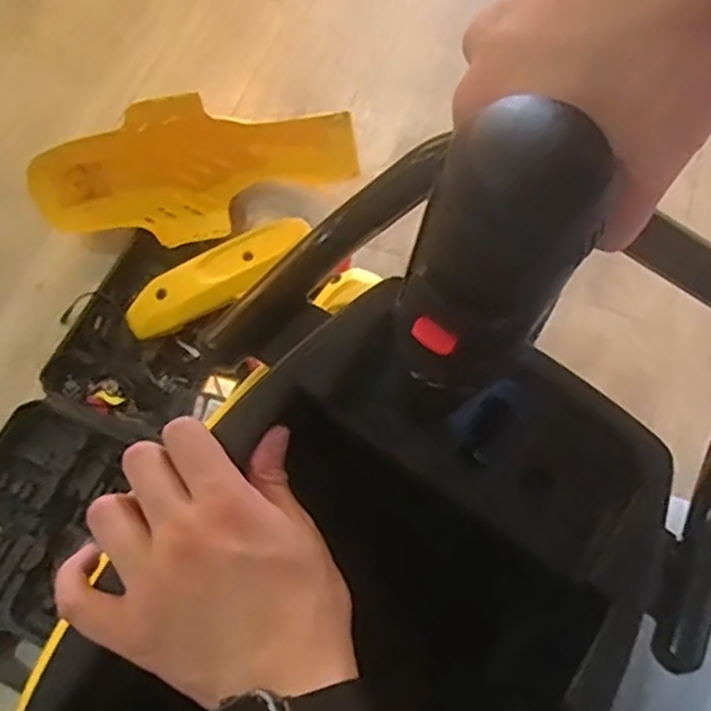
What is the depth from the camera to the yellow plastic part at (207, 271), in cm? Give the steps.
Opposite edges: (126, 322), (310, 228)
Physical size across the line of sight ≈ 30.6 cm
Size in the image = sqrt((310 - 126)^2 + (322 - 228)^2) = 207 px
Focal length ≈ 740 px
Depth = focal length * physical size / size in the image = 740 * 30.6 / 207 = 109.4 cm
